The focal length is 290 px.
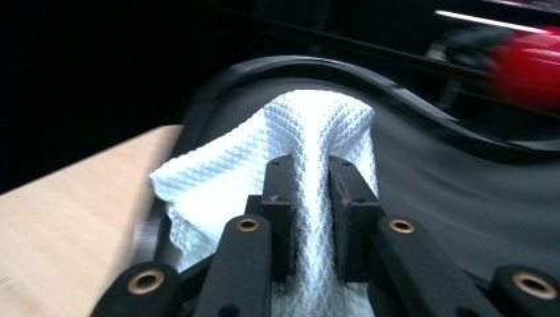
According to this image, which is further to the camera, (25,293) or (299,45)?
(299,45)

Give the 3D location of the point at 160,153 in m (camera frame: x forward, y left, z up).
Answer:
(0.451, 0.188, 0.007)

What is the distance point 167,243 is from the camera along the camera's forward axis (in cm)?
9.8

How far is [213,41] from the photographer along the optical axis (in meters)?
1.191

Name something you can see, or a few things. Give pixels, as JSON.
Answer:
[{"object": "white waffle-weave cloth", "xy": [311, 124]}]

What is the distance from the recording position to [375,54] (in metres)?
0.932

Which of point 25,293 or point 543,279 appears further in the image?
point 25,293

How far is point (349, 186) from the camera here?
0.259ft

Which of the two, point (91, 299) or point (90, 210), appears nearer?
point (91, 299)

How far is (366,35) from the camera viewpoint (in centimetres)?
141.3

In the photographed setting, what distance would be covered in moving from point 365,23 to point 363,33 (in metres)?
0.048

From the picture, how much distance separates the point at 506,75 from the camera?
117 mm

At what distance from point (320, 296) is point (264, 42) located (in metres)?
1.211

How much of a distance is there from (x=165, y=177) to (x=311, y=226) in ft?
0.185

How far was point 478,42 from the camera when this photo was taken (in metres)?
0.857

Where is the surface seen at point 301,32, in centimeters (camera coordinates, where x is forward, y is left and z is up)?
(102.8, -7.9, 45.2)

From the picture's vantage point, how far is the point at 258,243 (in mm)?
61

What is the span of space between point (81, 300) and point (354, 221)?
11.36 inches
